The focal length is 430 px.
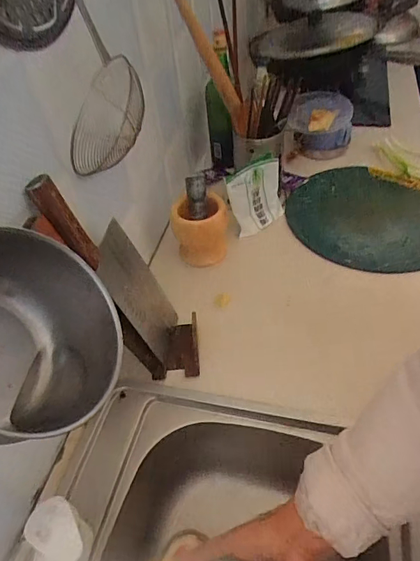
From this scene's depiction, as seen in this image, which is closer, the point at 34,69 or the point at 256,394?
the point at 34,69

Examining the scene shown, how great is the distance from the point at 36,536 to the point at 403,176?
0.868 m

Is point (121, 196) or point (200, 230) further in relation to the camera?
point (121, 196)

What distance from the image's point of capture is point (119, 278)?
0.550 metres

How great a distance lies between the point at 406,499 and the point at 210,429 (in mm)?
281

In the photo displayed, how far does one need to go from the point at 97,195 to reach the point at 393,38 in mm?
1104

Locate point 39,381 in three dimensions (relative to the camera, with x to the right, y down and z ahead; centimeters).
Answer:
(-15.6, 9.3, 39.0)

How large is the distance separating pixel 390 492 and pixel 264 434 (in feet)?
0.749

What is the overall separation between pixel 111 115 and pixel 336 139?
0.638m

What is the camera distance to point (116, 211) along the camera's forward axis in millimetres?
822

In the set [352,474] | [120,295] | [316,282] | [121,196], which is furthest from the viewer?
[316,282]

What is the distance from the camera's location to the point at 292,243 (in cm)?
85.4

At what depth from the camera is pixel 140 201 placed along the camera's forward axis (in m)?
0.840

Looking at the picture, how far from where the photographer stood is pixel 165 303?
0.628 meters

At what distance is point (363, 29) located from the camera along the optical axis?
100.1cm

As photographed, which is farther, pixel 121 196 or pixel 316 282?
pixel 316 282

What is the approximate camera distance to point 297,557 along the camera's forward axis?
402 mm

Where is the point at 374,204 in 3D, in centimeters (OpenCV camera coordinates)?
(32.8, -15.2, 84.9)

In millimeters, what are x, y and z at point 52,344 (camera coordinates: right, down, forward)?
(-150, 61, 405)

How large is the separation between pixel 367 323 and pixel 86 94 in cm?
72.7

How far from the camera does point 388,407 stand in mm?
382

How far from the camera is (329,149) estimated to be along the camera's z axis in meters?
0.990

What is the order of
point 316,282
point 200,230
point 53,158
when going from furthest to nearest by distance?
point 316,282
point 200,230
point 53,158
